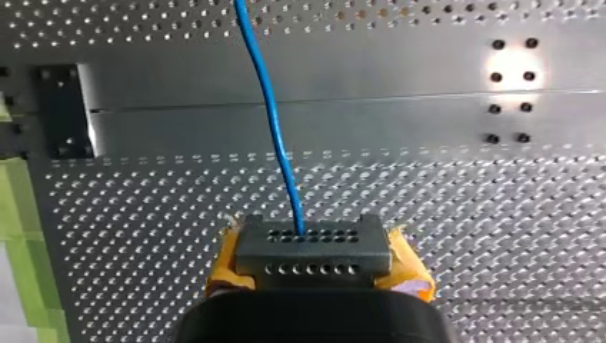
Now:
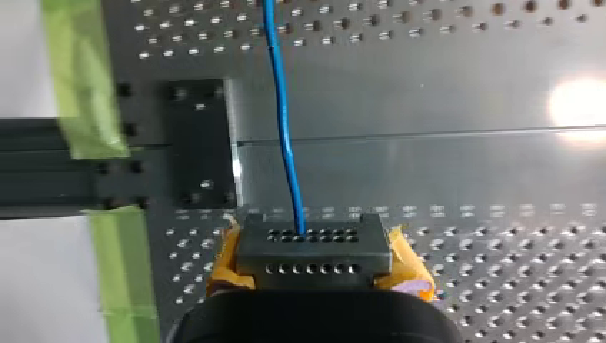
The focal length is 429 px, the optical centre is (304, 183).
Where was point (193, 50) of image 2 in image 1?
[54, 43]
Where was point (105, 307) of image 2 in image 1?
[3, 234]
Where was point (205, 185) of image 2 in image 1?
[69, 141]
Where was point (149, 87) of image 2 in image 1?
[23, 69]
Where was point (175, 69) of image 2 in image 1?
[41, 56]
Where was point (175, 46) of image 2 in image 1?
[40, 39]
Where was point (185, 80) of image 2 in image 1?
[48, 65]
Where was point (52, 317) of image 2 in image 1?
out of view
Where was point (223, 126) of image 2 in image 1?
[79, 98]
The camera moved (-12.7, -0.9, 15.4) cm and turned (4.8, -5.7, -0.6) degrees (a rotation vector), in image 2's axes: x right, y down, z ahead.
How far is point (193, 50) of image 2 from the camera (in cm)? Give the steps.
In image 1: (54, 43)
Lens distortion: small
Without the rotation = (54, 43) rotated by (-4.8, 5.7, 0.6) degrees = (114, 85)
Parallax in x = 114 - 193 = -79 px
Pixels from centre = 114 - 304 = -190 px
Depth = (focal length * move right - pixels from centre * move ahead) / parallax = (429 * (-12.7) - (-190) * 15.4) / (-79) = (-5448.3 - (-2926)) / (-79) = -2522.3 / (-79) = 31.9 cm
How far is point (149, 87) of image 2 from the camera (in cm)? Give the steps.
In image 1: (23, 69)
Lens distortion: small
Without the rotation = (23, 69) rotated by (-4.8, 5.7, 0.6) degrees = (86, 109)
Parallax in x = 86 - 149 = -63 px
Pixels from centre = 86 - 304 = -218 px
Depth = (focal length * move right - pixels from centre * move ahead) / parallax = (429 * (-12.7) - (-218) * 15.4) / (-63) = (-5448.3 - (-3357.2)) / (-63) = -2091.1 / (-63) = 33.2 cm
